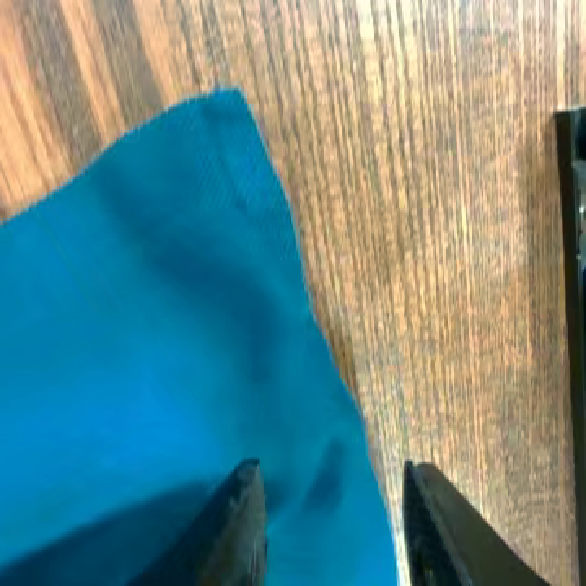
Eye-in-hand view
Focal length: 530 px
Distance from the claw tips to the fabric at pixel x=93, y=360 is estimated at 6.2 cm.
